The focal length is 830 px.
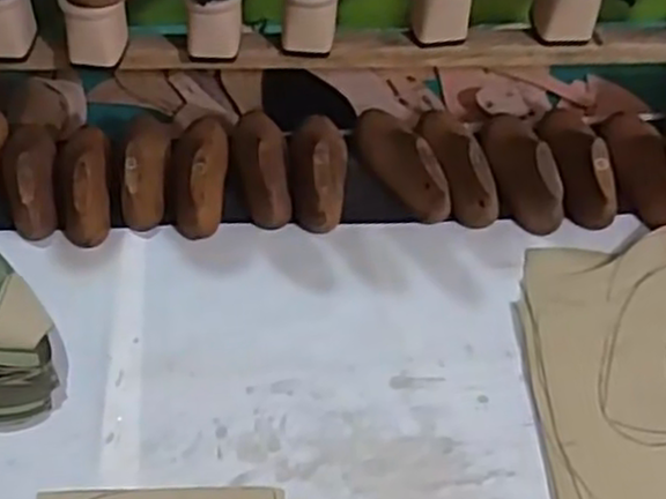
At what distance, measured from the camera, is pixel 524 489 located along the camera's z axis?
635 mm

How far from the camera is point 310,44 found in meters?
0.738

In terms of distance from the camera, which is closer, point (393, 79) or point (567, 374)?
point (567, 374)

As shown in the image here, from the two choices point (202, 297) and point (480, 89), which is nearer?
point (202, 297)

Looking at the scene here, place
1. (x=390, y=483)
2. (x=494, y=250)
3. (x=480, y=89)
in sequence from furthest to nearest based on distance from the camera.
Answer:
1. (x=480, y=89)
2. (x=494, y=250)
3. (x=390, y=483)

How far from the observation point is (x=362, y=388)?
0.674 metres

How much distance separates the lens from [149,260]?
28.90 inches

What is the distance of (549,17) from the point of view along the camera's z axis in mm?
761

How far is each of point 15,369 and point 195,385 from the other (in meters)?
0.144

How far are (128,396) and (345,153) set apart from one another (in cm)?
31.4

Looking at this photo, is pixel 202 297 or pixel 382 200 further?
pixel 382 200

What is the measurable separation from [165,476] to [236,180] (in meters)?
0.291

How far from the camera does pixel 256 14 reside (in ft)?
2.422

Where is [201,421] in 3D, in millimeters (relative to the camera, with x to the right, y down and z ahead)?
(-104, 136, 646)

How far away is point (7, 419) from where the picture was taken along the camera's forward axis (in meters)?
0.622

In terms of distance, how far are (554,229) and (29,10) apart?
505 millimetres

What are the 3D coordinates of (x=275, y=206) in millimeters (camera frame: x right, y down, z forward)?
(-53, -39, 744)

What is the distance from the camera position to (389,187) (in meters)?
0.783

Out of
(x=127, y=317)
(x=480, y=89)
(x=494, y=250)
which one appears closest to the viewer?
(x=127, y=317)

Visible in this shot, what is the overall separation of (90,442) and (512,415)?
0.330 m

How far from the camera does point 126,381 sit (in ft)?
2.164

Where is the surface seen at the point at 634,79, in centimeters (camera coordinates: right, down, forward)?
(37.0, -21.3, 110.9)

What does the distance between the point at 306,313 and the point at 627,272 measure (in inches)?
10.87
